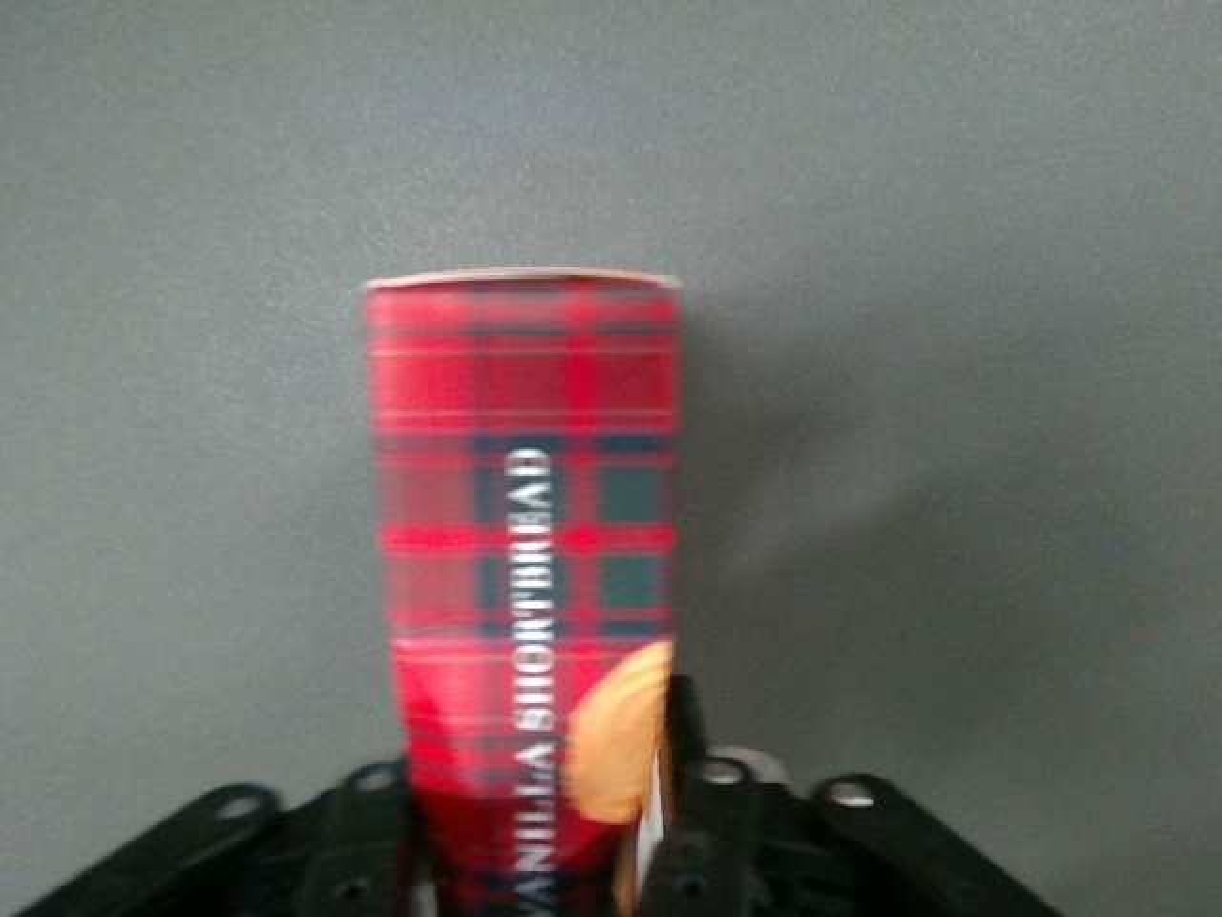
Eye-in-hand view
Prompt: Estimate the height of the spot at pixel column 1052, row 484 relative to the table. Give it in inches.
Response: 0

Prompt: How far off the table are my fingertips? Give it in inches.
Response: 2

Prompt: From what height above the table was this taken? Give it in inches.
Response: 8

